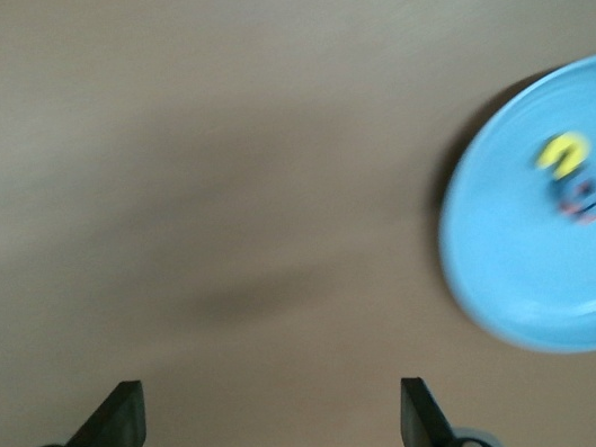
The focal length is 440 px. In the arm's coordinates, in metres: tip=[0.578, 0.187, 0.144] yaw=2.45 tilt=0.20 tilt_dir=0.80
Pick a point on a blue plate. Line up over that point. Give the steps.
Blue plate: pixel (553, 278)
Spot straight below the gripper: (287, 245)
Gap right in the image ≈ 0.189 m
Gap up in the image ≈ -0.026 m
Image right, in the arm's axes = (cos(yaw), sin(yaw)) = (cos(2.45), sin(2.45)) = (-0.770, 0.638)
Image up, in the arm's axes = (-sin(yaw), cos(yaw)) = (-0.638, -0.770)
Move = gap right × image right + gap up × image up = 0.189 × (-0.770, 0.638) + (-0.026) × (-0.638, -0.770) = (-0.129, 0.141) m
Target = tip + move = (0.578, 0.187) + (-0.129, 0.141) = (0.449, 0.328) m
Distance to move = √((-0.129)² + 0.141²) = 0.191 m
Already lined up (within 0.02 m)? 0.191 ≥ 0.02, so no
